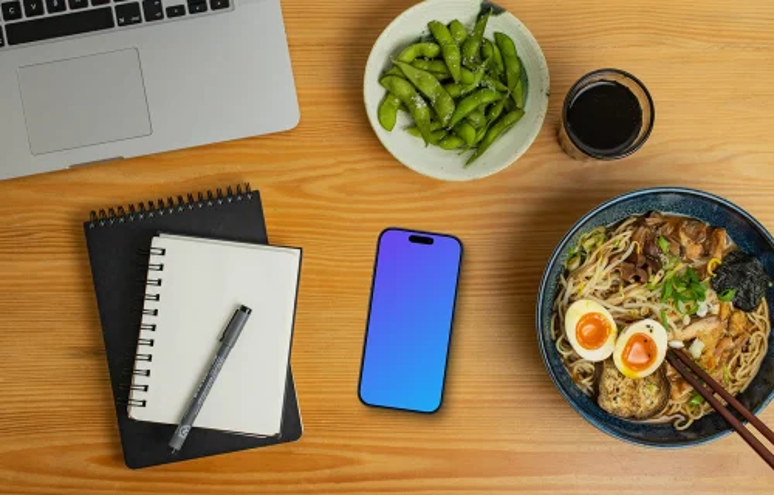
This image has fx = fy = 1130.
the spot at (251,93) observed depth: 955 millimetres.
camera-to-black pen at (211,376) distance: 944 millimetres.
depth at the blank white page at (202,328): 955 millimetres.
camera range to the spiral binding coil at (169,206): 970 millimetres.
